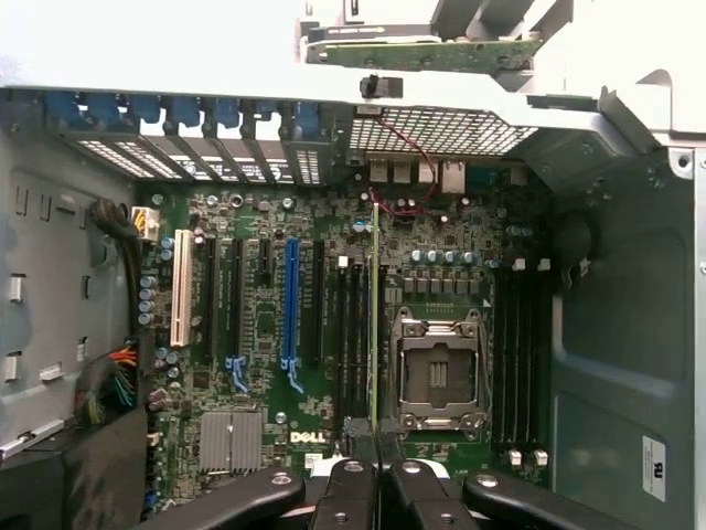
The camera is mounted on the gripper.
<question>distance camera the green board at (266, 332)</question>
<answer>The camera is 337 mm from the green board at (266, 332).</answer>
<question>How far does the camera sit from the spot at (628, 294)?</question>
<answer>Roughly 265 mm.</answer>
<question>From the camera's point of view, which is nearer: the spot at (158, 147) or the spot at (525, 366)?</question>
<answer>The nearer one is the spot at (158, 147).</answer>
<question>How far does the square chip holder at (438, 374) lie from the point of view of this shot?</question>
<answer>Estimated at 341 mm.</answer>
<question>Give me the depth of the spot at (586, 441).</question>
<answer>Depth: 300 mm.</answer>
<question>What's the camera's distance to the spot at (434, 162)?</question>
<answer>The camera is 319 mm from the spot at (434, 162).</answer>
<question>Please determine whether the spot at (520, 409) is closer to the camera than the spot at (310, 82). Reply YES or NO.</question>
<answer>NO</answer>
